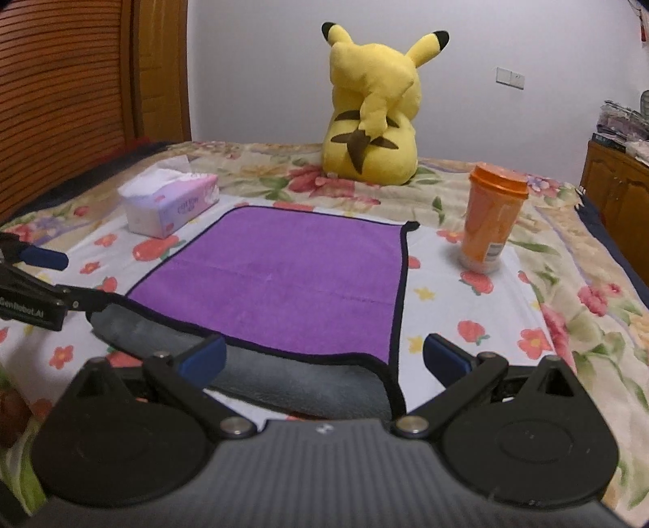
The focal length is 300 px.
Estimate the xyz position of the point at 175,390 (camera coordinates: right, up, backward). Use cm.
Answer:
(-4.0, -3.2, -6.6)

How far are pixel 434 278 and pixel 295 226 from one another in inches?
8.29

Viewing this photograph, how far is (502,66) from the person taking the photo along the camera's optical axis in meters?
1.12

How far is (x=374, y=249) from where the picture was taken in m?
0.39

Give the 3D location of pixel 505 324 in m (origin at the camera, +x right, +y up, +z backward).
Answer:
(0.195, -0.063, -0.283)

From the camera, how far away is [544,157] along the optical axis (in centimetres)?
130.3

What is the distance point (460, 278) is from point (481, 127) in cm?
143.4

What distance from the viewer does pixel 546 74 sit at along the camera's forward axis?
1.04 m

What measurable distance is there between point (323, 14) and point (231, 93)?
0.75 metres

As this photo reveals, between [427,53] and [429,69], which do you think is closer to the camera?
[427,53]

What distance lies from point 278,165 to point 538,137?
146.1 cm

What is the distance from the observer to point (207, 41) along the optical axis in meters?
1.40

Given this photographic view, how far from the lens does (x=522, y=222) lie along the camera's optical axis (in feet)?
1.84

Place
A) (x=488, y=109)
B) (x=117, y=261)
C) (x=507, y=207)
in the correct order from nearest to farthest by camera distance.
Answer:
(x=507, y=207)
(x=117, y=261)
(x=488, y=109)

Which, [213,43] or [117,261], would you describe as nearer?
[117,261]

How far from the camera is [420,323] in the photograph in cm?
28.5

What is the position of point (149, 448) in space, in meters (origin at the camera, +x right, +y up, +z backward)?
(-0.034, -0.035, -0.043)

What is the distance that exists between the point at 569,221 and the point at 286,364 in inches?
31.16

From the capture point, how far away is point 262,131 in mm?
1693

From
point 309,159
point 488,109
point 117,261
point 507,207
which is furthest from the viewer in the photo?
point 488,109

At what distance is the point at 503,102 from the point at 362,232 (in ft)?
4.82

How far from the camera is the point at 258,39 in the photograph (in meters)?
1.36
